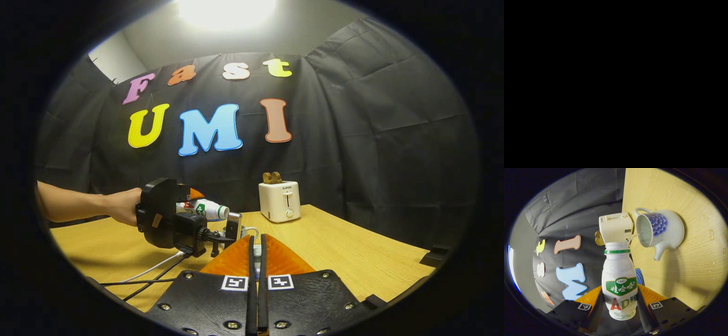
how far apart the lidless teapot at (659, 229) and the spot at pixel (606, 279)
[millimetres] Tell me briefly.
Just about 117 millimeters.
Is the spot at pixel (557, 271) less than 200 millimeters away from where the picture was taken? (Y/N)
N.
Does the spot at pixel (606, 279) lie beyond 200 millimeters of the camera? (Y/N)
N.
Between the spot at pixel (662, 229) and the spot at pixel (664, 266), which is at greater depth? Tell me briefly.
Looks like the spot at pixel (664, 266).
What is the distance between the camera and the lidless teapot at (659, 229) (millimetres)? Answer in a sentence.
It's roughly 99 millimeters from the lens.
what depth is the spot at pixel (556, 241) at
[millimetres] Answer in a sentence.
It's 595 millimeters away.
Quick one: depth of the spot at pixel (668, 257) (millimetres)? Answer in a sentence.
It's about 174 millimeters away.
